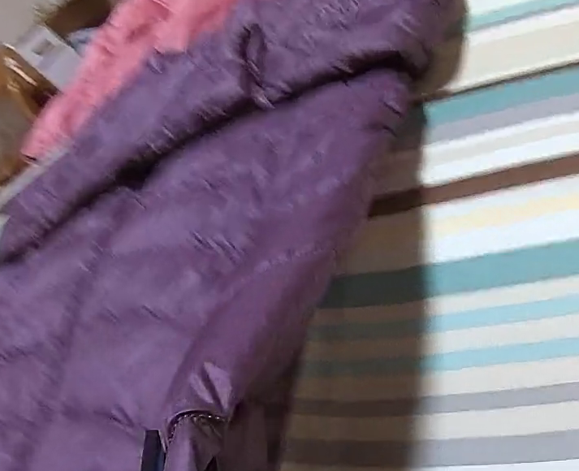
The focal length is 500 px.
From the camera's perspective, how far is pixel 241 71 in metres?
0.329

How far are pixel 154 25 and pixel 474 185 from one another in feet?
3.282

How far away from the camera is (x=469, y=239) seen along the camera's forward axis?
8.19 inches

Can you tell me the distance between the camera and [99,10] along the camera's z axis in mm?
2639

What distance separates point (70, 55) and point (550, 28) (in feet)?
7.921

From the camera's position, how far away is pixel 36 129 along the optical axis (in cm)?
101.5

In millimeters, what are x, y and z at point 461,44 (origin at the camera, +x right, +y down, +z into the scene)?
(123, -133, 315)

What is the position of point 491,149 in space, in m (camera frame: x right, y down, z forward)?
(0.103, -0.046, 0.237)

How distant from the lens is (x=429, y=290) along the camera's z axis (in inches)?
7.91

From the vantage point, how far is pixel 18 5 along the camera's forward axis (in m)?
2.529

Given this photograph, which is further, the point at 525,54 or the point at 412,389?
the point at 525,54

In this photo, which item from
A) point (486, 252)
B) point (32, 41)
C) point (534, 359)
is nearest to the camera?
point (534, 359)

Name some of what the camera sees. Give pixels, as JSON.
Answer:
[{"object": "jacket", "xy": [144, 236]}]

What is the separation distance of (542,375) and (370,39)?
211mm

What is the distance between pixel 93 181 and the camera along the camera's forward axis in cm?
38.6

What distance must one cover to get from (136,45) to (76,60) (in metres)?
1.498

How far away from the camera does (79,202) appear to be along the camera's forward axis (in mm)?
396

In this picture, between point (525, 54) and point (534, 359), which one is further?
point (525, 54)
